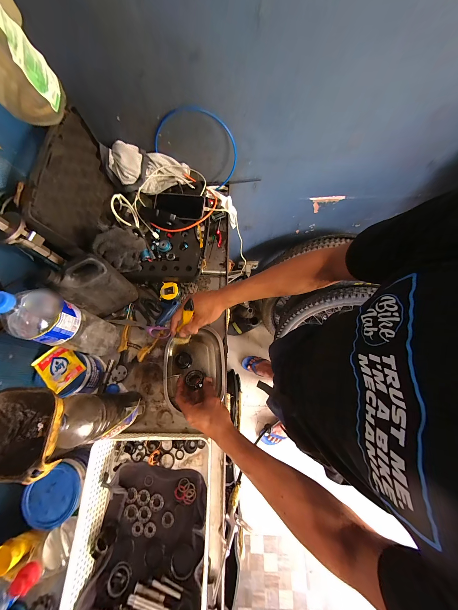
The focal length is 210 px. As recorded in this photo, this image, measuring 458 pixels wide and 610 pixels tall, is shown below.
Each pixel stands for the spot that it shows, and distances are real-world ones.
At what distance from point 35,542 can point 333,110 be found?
3.579ft

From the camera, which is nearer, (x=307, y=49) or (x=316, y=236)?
(x=307, y=49)

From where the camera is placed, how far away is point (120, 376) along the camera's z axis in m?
0.552

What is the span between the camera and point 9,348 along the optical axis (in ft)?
1.393

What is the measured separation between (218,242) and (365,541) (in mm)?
699

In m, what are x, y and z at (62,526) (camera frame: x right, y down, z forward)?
(-0.311, 0.415, 0.402)

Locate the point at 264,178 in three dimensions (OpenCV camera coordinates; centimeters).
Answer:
(12.5, -44.0, 74.7)

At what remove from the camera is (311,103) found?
1.687 ft

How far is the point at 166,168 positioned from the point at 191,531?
940mm

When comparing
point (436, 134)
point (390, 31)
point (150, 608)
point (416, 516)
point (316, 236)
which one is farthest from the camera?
point (316, 236)

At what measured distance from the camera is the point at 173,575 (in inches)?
16.40

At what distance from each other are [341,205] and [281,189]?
270 mm

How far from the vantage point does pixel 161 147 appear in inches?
25.76

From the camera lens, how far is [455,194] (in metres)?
0.251

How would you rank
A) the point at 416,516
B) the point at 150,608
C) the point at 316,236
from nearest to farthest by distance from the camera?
1. the point at 416,516
2. the point at 150,608
3. the point at 316,236

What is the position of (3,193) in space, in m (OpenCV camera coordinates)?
(-0.444, -0.219, 0.422)

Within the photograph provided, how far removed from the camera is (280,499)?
0.335 meters

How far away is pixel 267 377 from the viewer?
1.291 meters

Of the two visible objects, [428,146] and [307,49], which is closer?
[307,49]

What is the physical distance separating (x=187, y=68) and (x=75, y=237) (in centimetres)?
58.4

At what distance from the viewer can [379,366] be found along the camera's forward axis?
230 mm

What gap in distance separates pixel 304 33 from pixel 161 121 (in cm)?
39.9

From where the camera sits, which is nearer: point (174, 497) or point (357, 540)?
point (357, 540)
